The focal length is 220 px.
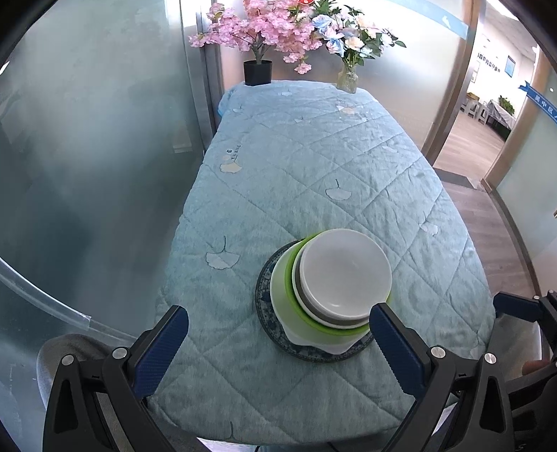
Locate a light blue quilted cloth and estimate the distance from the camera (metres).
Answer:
(313, 166), 0.481 metres

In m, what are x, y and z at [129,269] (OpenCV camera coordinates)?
(-0.661, 0.181, 0.801)

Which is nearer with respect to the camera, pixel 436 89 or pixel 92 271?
pixel 92 271

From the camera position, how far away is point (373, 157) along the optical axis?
0.521 meters

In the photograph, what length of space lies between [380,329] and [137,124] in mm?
1013

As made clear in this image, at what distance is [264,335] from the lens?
260 mm

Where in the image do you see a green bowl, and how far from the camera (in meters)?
(290, 296), 0.229 meters

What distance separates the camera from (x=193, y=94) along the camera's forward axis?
3.118ft

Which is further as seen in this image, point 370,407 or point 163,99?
point 163,99

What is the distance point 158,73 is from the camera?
0.698 meters

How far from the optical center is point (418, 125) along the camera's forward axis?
1.131 metres

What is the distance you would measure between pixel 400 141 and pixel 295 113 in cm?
35.4

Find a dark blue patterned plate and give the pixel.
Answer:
(265, 290)

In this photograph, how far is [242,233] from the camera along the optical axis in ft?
1.183

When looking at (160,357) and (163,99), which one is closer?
(160,357)

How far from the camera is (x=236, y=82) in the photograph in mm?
1045

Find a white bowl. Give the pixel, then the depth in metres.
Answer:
(345,269), 0.231 metres

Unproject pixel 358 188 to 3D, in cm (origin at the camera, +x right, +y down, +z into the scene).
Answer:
(17.0, -8.1, 44.1)

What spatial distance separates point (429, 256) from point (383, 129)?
1.604ft

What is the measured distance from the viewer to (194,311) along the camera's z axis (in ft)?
0.903

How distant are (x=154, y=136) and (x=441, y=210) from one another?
110.6 cm
